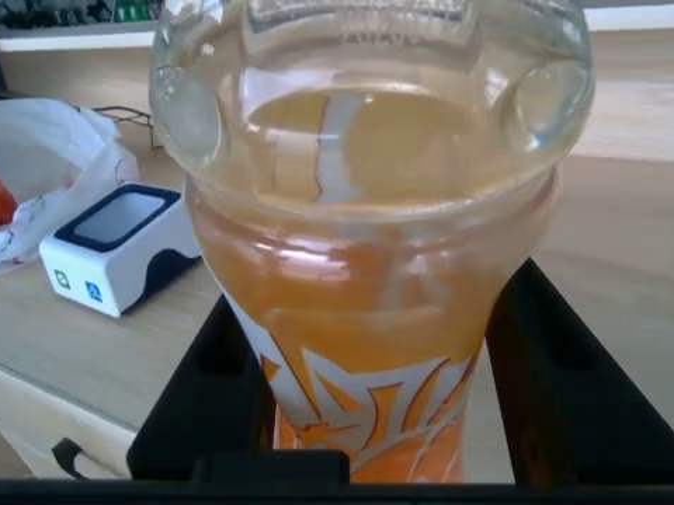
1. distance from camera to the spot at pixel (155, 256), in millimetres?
399 mm.
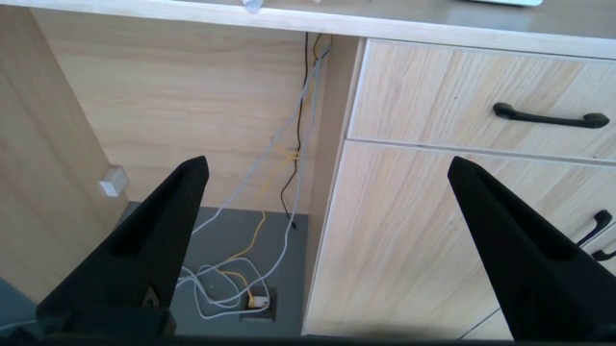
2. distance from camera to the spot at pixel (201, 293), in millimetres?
1072 mm.
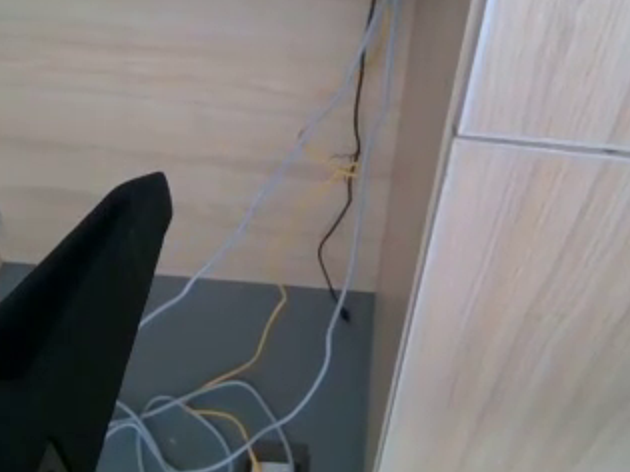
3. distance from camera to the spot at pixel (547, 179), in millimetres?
401 mm.
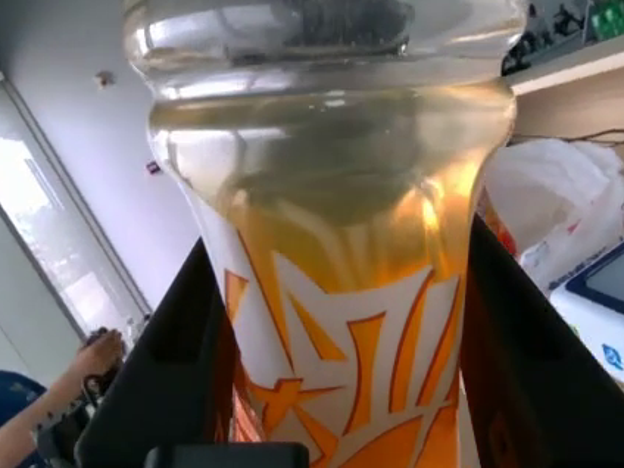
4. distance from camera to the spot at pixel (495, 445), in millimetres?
85 mm.
